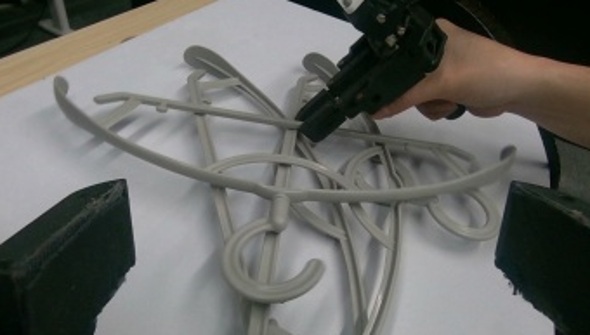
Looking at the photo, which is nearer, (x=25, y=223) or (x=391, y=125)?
(x=25, y=223)

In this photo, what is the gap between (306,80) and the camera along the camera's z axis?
0.426 m

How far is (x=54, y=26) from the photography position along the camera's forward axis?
172.4 centimetres

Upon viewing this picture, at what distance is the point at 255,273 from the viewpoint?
0.839 ft

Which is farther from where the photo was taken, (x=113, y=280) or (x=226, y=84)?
(x=226, y=84)

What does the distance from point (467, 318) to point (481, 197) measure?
121 mm

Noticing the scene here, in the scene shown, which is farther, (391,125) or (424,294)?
(391,125)

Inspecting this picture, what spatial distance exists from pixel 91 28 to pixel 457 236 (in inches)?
21.13

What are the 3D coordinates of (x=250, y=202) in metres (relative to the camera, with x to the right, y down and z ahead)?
(-0.037, 0.029, 0.311)

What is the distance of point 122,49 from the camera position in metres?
0.452

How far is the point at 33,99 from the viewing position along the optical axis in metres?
0.361

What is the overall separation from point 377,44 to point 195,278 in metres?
0.218

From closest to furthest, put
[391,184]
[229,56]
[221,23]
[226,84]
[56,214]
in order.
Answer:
[56,214] → [391,184] → [226,84] → [229,56] → [221,23]

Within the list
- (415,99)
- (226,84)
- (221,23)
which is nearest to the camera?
(415,99)

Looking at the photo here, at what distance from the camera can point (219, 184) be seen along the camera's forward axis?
0.949 ft

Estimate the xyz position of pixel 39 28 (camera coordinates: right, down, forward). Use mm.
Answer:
(-1284, -697, 1830)

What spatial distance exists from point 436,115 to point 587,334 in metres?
0.303

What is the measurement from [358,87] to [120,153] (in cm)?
21.4

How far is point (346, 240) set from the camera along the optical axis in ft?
0.943

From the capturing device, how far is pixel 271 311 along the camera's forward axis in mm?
246

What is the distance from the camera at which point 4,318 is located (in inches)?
2.04

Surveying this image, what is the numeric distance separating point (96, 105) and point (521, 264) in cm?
38.9

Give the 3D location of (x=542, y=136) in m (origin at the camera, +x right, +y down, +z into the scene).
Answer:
(0.294, -0.037, 0.457)
